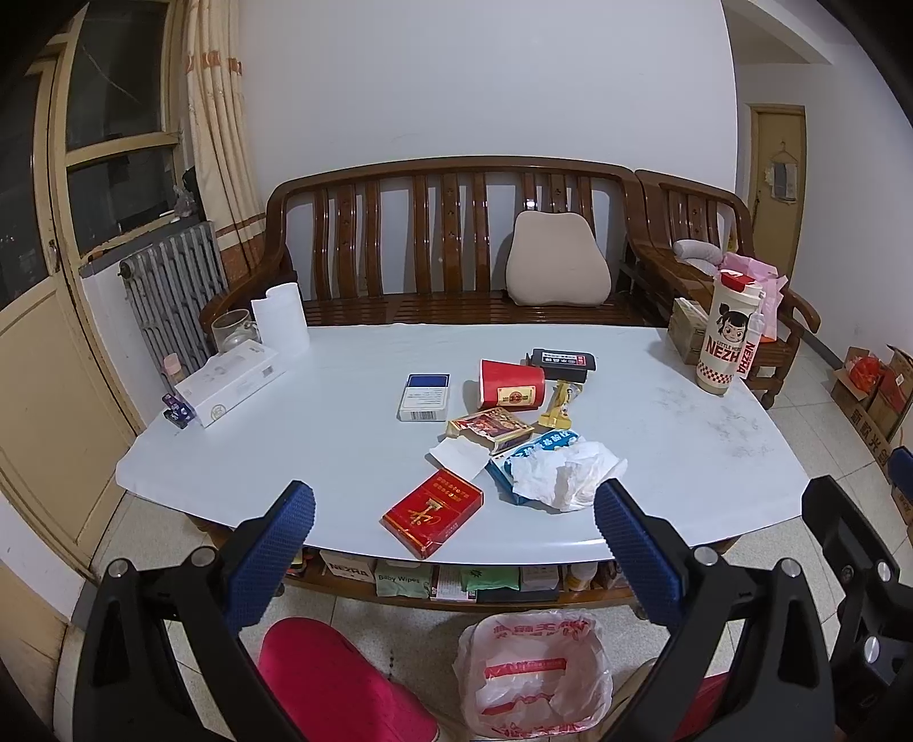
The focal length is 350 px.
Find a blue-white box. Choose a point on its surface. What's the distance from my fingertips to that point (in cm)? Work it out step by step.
Where the fingertips would meet: at (452, 475), depth ~ 13.1 cm
Blue-white box: at (423, 396), depth ~ 47.5 cm
Forward = object depth - fingertip depth = 47.5 - 13.1 = 34.4 cm
Right of the fingertips ~ -4.0 cm
Down from the fingertips ~ -1.7 cm
Total distance = sqrt(forward**2 + right**2 + down**2) = sqrt(34.4**2 + (-4.0)**2 + (-1.7)**2) = 34.7 cm
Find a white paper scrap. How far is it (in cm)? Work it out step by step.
Position in the image: (460, 456)
Edges: (437, 445), (484, 468)
Apparent span = sqrt((484 - 437)**2 + (468 - 445)**2) = 52 px
Actual span ~ 6.1 cm
Depth = focal length * actual span / apparent span = 350 * 6.1 / 52 = 41.1 cm
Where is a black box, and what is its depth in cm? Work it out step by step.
Position in the image: (562, 365)
Edges: (526, 362), (595, 369)
Apparent span = sqrt((595 - 526)**2 + (369 - 362)**2) = 69 px
Actual span ~ 10.6 cm
Depth = focal length * actual span / apparent span = 350 * 10.6 / 69 = 53.8 cm
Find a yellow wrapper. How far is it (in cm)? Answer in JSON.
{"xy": [560, 402], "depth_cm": 43.4}
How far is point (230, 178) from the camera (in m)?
1.05
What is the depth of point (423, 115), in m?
1.18
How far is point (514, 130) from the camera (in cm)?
120.0
